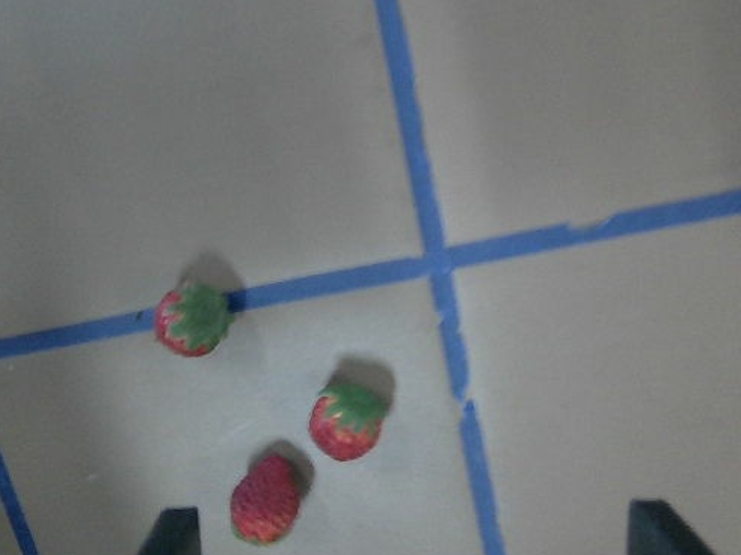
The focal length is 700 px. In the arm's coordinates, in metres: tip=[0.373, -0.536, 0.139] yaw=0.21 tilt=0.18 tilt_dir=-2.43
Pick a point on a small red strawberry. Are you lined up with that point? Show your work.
Small red strawberry: pixel (192, 320)
Where the gripper would land: (441, 337)
Gap right in the picture ≈ -0.099 m
Gap up in the picture ≈ 0.013 m
Picture right, in the arm's axes = (cos(yaw), sin(yaw)) = (cos(0.21), sin(0.21)) = (0.978, 0.208)
Picture up, in the arm's axes = (-sin(yaw), cos(yaw)) = (-0.208, 0.978)
Move = gap right · picture right + gap up · picture up = -0.099 · (0.978, 0.208) + 0.013 · (-0.208, 0.978) = (-0.100, -0.008) m
Goal = tip + move = (0.373, -0.536) + (-0.100, -0.008) = (0.273, -0.544) m
Distance to move = √((-0.100)² + (-0.008)²) = 0.100 m
Lined up (within 0.02 m)? 0.100 ≥ 0.02, so no
